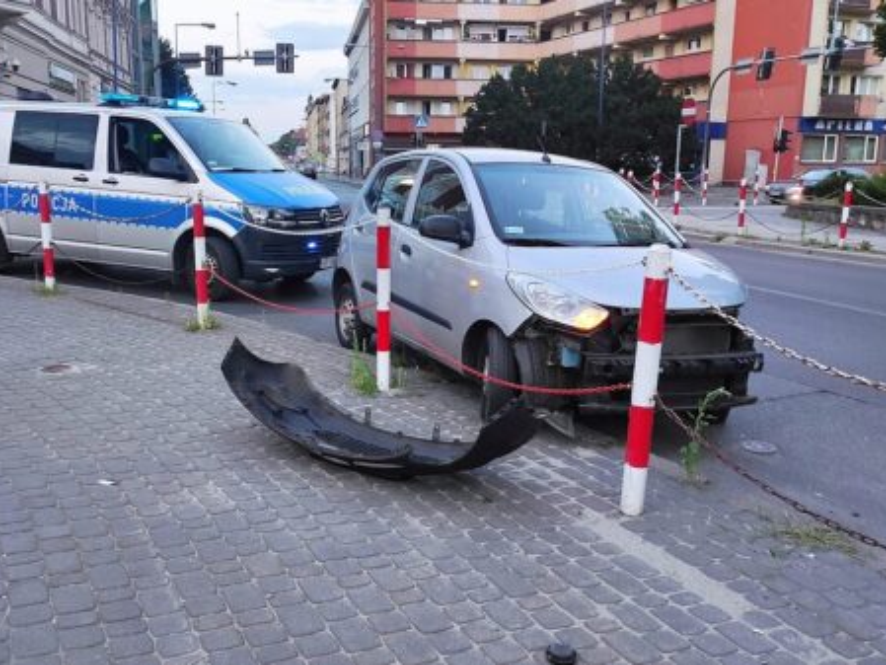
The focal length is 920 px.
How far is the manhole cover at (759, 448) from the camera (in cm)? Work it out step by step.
Edge pixels: (740, 444), (778, 450)
Physical span: about 24.8 cm
Span in pixels = sqrt((778 - 740)^2 + (450 - 444)^2) = 38 px
Distance from the camera = focal length * physical span / span in pixels = 920 * 24.8 / 38 = 600.4 cm
